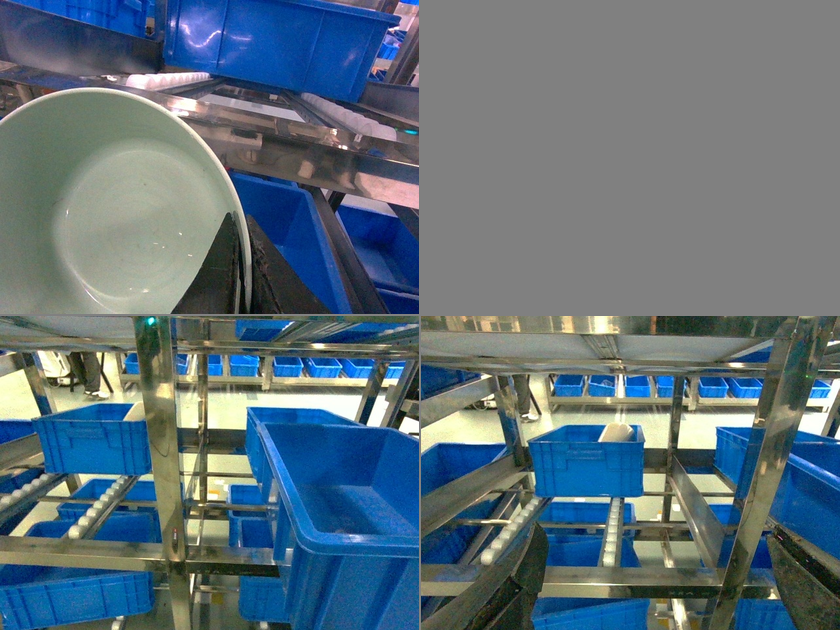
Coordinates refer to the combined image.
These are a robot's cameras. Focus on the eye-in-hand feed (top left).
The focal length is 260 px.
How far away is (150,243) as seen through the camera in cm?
12.7

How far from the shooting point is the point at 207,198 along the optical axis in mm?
110

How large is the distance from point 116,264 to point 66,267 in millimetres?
26

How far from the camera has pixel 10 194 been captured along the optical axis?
118 mm

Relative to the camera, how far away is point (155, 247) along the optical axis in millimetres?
126

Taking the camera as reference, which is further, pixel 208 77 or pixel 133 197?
pixel 208 77

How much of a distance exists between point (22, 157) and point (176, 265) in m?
0.082

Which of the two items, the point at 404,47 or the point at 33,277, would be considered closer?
the point at 33,277

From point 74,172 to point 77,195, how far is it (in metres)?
0.012

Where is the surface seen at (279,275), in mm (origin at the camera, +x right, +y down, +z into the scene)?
(17, 29, 69)

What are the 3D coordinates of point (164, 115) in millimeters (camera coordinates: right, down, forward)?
(-16, -15, 82)

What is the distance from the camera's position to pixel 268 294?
0.214ft

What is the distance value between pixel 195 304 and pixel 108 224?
8.4 centimetres

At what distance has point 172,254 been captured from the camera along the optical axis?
124 millimetres

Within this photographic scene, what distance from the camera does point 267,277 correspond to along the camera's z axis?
0.068 meters

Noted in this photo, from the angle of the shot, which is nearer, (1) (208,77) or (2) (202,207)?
(2) (202,207)

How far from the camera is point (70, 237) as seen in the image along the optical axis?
13.2cm
